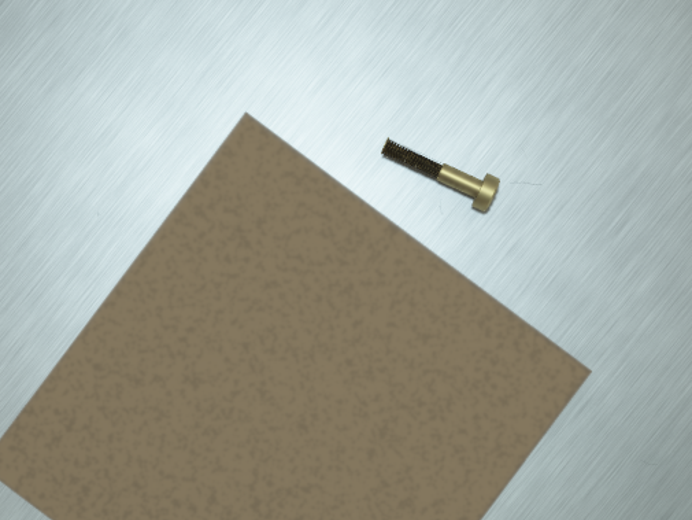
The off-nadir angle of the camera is 3°.
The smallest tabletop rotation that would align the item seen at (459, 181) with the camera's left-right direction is 25°.
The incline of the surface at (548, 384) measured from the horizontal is 0°.
